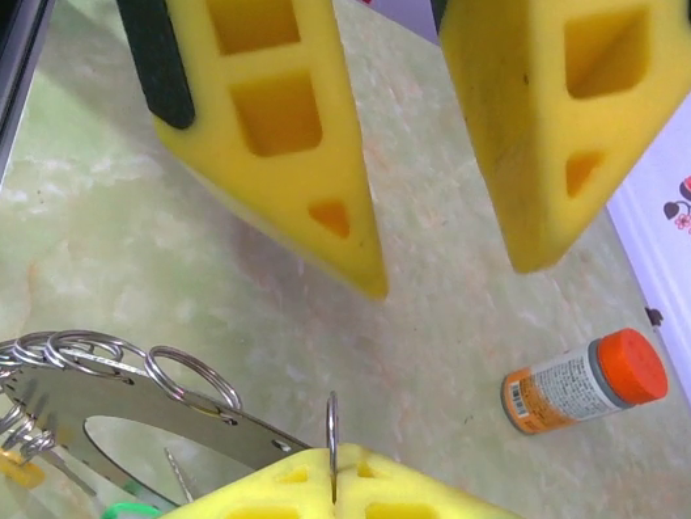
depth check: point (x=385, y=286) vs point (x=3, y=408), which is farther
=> point (x=3, y=408)
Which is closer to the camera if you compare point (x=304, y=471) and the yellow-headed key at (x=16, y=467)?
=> point (x=304, y=471)
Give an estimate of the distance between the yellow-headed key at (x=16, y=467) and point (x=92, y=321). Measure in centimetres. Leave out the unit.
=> 7.8
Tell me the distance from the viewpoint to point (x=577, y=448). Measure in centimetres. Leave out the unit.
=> 44.8
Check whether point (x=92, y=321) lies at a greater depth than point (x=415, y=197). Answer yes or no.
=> No
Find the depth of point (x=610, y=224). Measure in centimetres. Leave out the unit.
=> 73.3
